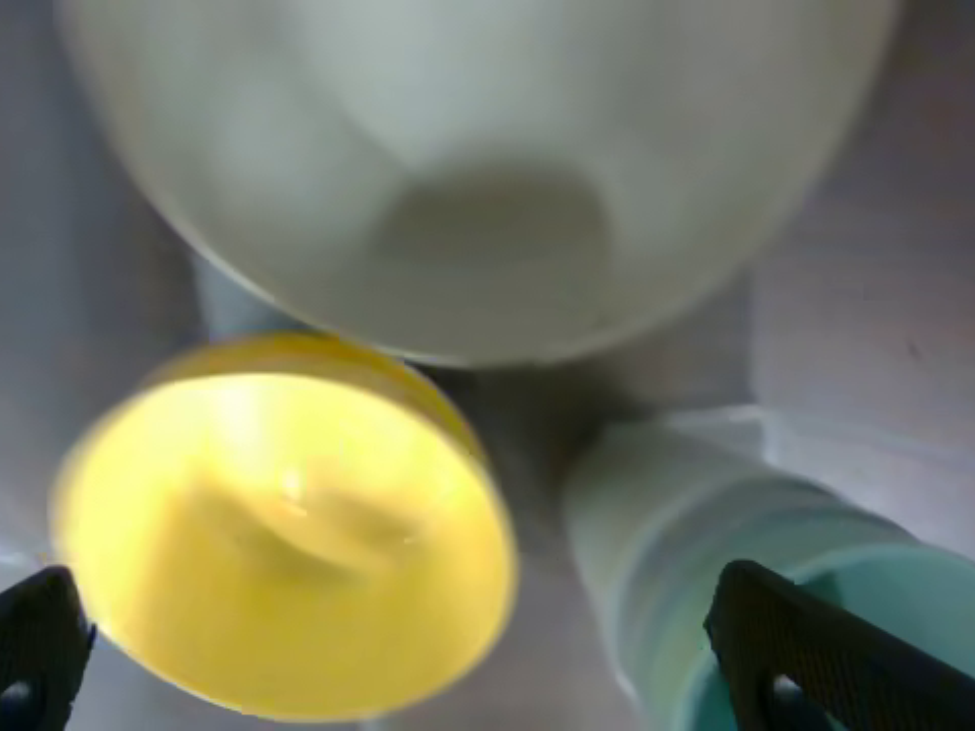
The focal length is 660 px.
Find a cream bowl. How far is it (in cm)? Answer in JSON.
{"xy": [464, 165], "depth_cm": 23.0}
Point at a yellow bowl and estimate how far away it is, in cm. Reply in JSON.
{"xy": [287, 533], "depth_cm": 21.7}
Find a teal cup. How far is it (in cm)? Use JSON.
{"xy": [933, 606], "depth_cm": 14.3}
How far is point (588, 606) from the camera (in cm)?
27.5
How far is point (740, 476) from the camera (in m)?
0.17
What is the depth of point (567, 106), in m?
0.22
